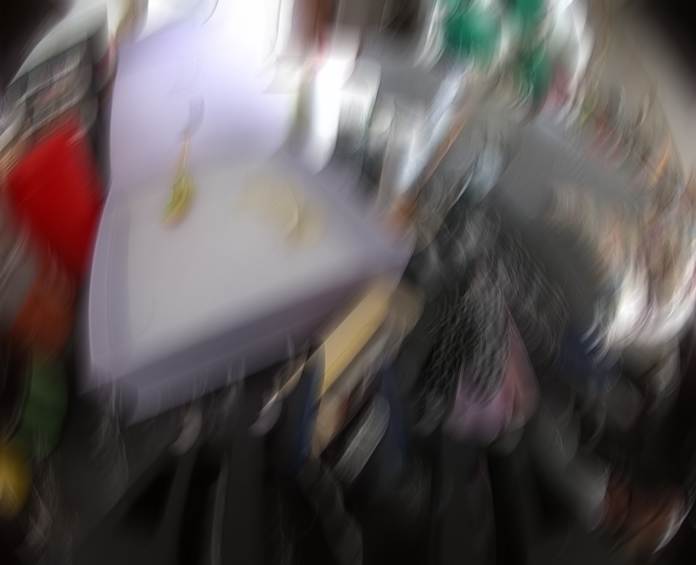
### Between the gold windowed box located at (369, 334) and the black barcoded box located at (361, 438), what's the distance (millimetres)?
58

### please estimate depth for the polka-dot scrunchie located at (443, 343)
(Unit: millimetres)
176

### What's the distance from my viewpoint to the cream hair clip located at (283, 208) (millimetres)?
236

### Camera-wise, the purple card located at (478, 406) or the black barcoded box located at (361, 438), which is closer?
black barcoded box

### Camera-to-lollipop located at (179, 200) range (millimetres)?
223

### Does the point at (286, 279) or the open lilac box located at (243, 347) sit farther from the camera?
point at (286, 279)

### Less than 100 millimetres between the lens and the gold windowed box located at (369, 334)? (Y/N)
N

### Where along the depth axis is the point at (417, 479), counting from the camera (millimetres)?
138

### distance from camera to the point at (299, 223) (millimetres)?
238

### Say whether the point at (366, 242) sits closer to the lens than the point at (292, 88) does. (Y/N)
Y

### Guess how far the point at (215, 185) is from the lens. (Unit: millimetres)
267

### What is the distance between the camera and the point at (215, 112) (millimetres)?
226

